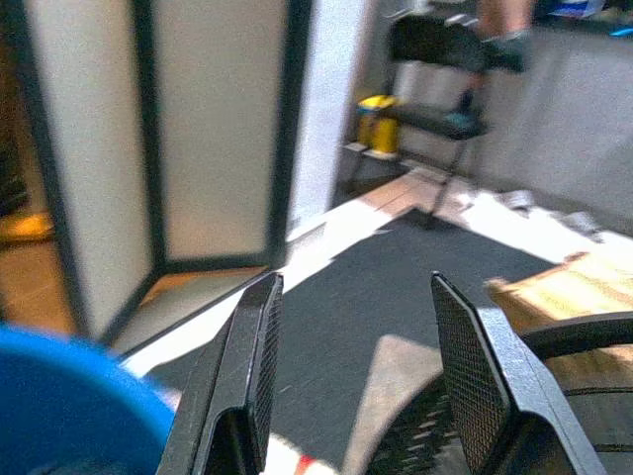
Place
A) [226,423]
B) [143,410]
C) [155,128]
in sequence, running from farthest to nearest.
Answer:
[155,128] → [143,410] → [226,423]

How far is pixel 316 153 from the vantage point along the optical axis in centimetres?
109.6

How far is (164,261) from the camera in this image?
1022mm

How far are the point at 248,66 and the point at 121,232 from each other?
44.7 cm

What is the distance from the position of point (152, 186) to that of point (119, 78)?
0.24m

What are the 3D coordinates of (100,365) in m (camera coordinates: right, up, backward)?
(-0.106, -0.064, -0.197)

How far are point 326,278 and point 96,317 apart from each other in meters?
0.58

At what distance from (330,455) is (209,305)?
0.46 m

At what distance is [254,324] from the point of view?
0.274 feet

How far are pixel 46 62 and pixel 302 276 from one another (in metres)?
0.75

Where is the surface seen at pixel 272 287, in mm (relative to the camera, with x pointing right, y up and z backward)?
(-11, -13, -100)

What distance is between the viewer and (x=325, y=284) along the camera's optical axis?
111.6 centimetres

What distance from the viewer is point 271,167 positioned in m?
1.01

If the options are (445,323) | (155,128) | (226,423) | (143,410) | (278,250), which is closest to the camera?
(226,423)

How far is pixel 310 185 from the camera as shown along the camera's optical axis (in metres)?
1.13

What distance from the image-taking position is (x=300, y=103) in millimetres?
946

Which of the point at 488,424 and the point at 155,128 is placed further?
the point at 155,128

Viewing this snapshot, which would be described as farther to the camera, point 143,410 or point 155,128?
point 155,128

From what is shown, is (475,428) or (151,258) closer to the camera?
(475,428)

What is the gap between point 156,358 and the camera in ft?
2.71

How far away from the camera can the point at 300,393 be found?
0.79 m

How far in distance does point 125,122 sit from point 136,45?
15.4 centimetres

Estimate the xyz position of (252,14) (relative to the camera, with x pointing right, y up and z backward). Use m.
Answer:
(-0.132, 0.454, -0.827)
